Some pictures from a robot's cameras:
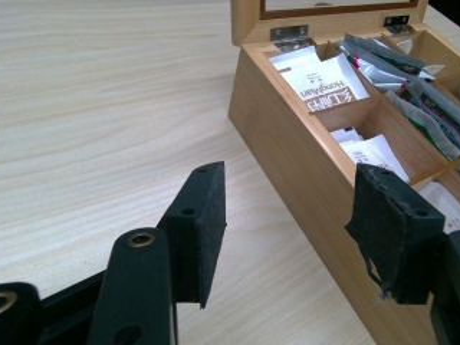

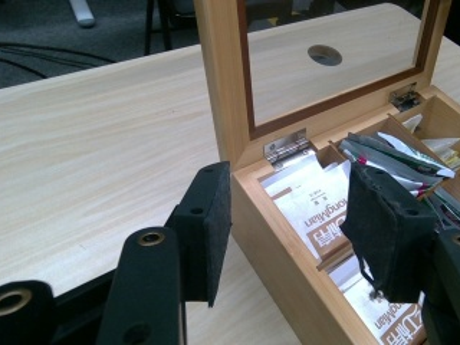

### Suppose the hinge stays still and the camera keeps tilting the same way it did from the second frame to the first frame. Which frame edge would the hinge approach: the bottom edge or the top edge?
The top edge.

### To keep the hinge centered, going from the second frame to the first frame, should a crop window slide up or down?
Up.

